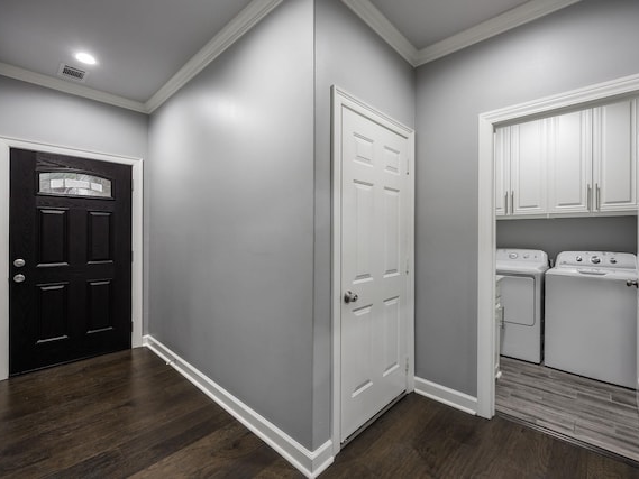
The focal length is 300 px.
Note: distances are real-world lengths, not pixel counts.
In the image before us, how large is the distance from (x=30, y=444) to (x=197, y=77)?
9.21 feet

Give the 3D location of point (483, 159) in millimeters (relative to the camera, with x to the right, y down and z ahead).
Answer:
(1129, -547, 2032)

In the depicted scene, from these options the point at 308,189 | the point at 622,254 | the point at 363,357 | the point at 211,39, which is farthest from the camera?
the point at 622,254

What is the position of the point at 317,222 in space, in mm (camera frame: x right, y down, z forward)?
(-9, -90, 1610)

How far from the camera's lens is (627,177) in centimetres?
255

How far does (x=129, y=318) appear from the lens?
3376 millimetres

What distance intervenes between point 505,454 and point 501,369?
1272mm

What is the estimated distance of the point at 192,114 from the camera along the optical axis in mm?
2659

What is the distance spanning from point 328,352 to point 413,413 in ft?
3.10

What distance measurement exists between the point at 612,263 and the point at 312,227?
10.2 feet

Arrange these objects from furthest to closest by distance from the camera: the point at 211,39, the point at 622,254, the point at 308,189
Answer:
1. the point at 622,254
2. the point at 211,39
3. the point at 308,189

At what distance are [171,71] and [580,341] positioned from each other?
171 inches

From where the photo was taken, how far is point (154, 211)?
338 centimetres

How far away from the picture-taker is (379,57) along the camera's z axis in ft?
6.65

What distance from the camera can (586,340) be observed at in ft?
8.36

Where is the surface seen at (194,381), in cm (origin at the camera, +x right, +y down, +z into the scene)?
(-105, 121, 259)

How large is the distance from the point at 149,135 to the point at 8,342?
7.72ft

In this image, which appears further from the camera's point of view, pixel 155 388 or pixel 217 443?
pixel 155 388

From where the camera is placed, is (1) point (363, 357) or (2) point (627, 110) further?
(2) point (627, 110)

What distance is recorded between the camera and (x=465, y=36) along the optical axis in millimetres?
2080

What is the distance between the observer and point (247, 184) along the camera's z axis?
2.04 m

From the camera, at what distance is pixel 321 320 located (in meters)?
1.65
